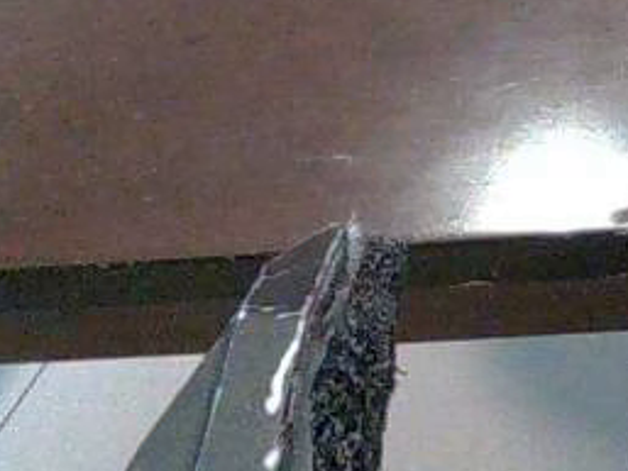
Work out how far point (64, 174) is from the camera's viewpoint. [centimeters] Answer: 20.4 cm.
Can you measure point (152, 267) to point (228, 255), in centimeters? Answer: approx 1.5 cm
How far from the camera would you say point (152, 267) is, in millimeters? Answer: Depth: 189 mm.
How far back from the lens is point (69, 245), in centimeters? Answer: That's 19.4 cm.
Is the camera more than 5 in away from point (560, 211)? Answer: yes
